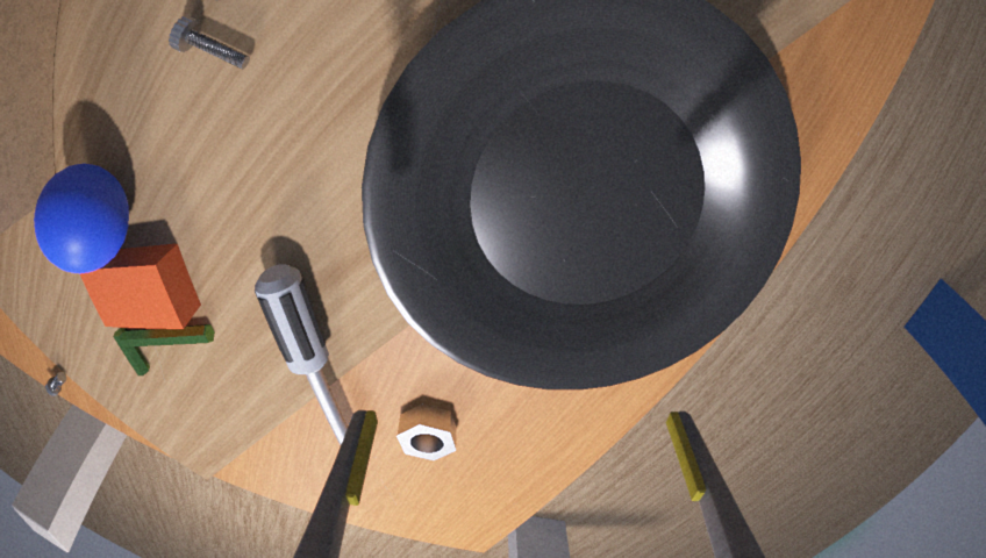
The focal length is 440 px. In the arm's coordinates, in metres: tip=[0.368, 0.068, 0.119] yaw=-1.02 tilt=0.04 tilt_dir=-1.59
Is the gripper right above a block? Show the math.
Block: pixel (143, 288)
Spot straight below the gripper: (509, 267)
Offset right in the picture: about -0.149 m
Offset up in the picture: about -0.001 m
Picture right, in the arm's axes = (cos(yaw), sin(yaw)) = (cos(-1.02), sin(-1.02)) = (0.523, -0.852)
Picture up, in the arm's axes = (-sin(yaw), cos(yaw)) = (0.852, 0.523)
Move = offset right * picture right + offset up * picture up = -0.149 * (0.523, -0.852) + (-0.001) * (0.852, 0.523) = (-0.079, 0.126) m
New position = tip + move = (0.368, 0.068) + (-0.079, 0.126) = (0.289, 0.194) m
Length of the move = sqrt((-0.079)^2 + 0.126^2) = 0.149 m
Lined up (within 0.02 m)? 0.149 >= 0.02, so no
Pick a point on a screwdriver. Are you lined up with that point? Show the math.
Screwdriver: pixel (299, 334)
Spot straight below the gripper: (509, 267)
Offset right in the picture: about -0.078 m
Offset up in the picture: about -0.020 m
Picture right, in the arm's axes = (cos(yaw), sin(yaw)) = (cos(-1.02), sin(-1.02)) = (0.523, -0.852)
Picture up, in the arm's axes = (-sin(yaw), cos(yaw)) = (0.852, 0.523)
Move = offset right * picture right + offset up * picture up = -0.078 * (0.523, -0.852) + (-0.020) * (0.852, 0.523) = (-0.058, 0.056) m
New position = tip + move = (0.368, 0.068) + (-0.058, 0.056) = (0.310, 0.124) m
Length of the move = sqrt((-0.058)^2 + 0.056^2) = 0.081 m
Lined up (within 0.02 m)? 0.081 >= 0.02, so no
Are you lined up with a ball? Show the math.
Ball: pixel (81, 217)
Spot straight below the gripper: (509, 267)
Offset right in the picture: about -0.151 m
Offset up in the picture: about 0.040 m
Picture right, in the arm's axes = (cos(yaw), sin(yaw)) = (cos(-1.02), sin(-1.02)) = (0.523, -0.852)
Picture up, in the arm's axes = (-sin(yaw), cos(yaw)) = (0.852, 0.523)
Move = offset right * picture right + offset up * picture up = -0.151 * (0.523, -0.852) + 0.040 * (0.852, 0.523) = (-0.045, 0.150) m
New position = tip + move = (0.368, 0.068) + (-0.045, 0.150) = (0.323, 0.218) m
Length of the move = sqrt((-0.045)^2 + 0.150^2) = 0.157 m
Lined up (within 0.02 m)? 0.157 >= 0.02, so no
